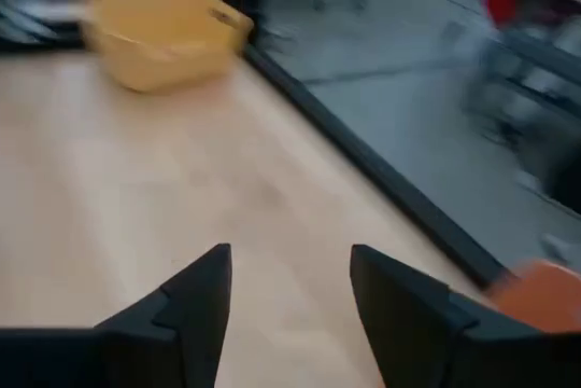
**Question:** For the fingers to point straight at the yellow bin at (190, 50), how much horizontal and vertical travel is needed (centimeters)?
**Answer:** About 10.3 cm to the left and 7.6 cm up.

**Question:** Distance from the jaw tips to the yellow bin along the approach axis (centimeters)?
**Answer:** 41.0 cm from the fingertips.

